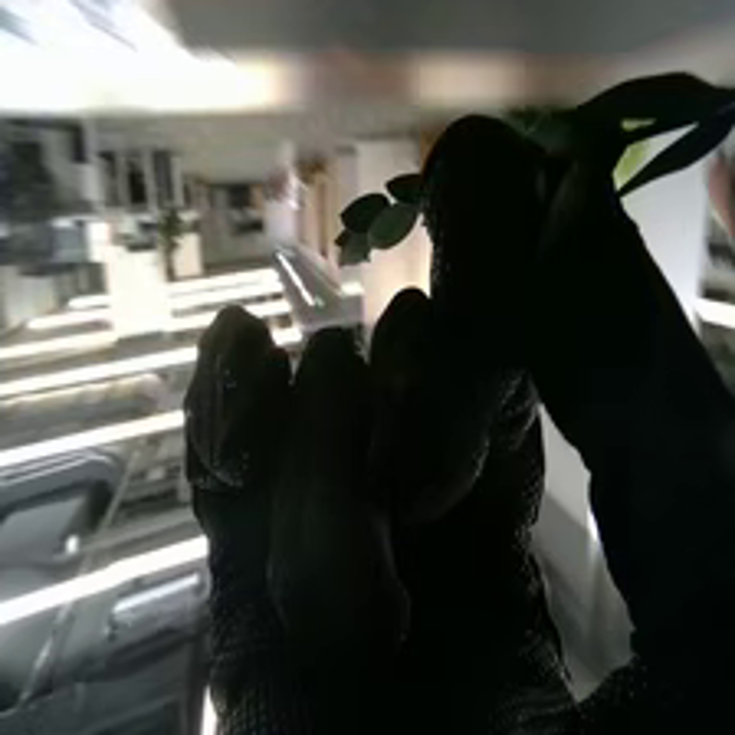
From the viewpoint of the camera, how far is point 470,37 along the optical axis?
26.2 cm

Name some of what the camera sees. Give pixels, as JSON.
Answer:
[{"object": "leafy sprig", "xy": [382, 221]}]
